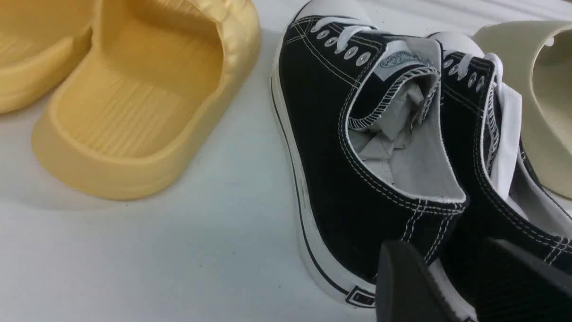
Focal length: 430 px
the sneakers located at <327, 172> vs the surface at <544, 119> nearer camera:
the sneakers located at <327, 172>
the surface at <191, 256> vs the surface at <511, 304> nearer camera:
the surface at <511, 304>
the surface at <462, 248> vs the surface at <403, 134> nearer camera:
the surface at <462, 248>
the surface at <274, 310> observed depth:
21 centimetres
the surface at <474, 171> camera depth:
22 centimetres
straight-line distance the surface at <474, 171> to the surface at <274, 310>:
12 centimetres
